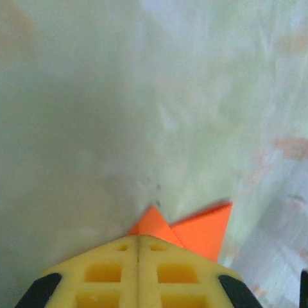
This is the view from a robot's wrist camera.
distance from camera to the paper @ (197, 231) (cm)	12
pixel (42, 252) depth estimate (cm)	7
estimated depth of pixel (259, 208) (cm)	18
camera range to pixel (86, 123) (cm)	7
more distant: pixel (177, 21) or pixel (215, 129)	pixel (215, 129)
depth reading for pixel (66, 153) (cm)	6
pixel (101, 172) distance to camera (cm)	7
